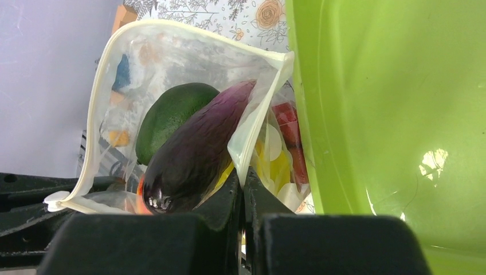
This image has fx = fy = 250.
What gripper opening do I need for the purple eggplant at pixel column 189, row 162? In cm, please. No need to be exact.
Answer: 4 centimeters.
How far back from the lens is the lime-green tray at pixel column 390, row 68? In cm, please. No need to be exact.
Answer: 26 centimeters.
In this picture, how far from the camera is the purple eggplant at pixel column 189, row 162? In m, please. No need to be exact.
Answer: 0.15 meters.
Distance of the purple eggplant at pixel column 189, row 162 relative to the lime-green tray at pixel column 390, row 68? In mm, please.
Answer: 231 millimeters.
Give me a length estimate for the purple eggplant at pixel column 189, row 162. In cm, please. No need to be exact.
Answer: 9 centimeters.
